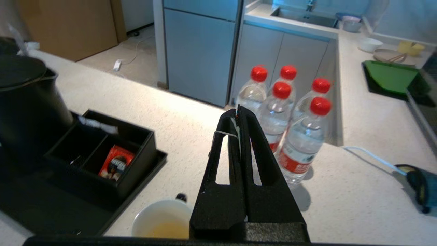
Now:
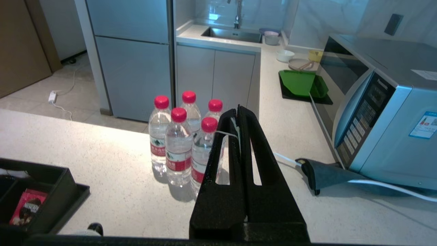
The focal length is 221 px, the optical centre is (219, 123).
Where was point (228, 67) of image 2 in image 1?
[295, 52]
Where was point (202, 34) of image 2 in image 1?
[271, 14]
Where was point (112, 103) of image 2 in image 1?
[169, 77]
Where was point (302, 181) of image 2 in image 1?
[402, 192]
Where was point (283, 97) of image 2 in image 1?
[369, 90]
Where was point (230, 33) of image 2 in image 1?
[301, 16]
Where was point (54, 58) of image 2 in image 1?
[122, 29]
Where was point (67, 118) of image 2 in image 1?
hidden
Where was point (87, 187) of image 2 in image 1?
[165, 154]
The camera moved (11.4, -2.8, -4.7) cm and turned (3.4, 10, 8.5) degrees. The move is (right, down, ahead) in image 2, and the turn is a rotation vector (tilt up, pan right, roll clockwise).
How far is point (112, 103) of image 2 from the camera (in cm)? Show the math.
Match in image 1: (169, 77)
Lens distortion: small
Without the rotation = (169, 77) rotated by (-3.4, -10, -8.5) degrees = (121, 99)
Shift in x = 121 - 112 = 9 px, too small to triangulate
Depth: about 190.7 cm
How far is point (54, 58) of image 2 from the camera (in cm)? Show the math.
Match in image 1: (122, 29)
Lens distortion: small
Without the rotation = (122, 29) rotated by (-3.4, -10, -8.5) degrees = (61, 55)
Shift in x = 61 - 54 = 7 px, too small to triangulate
Depth: about 272.6 cm
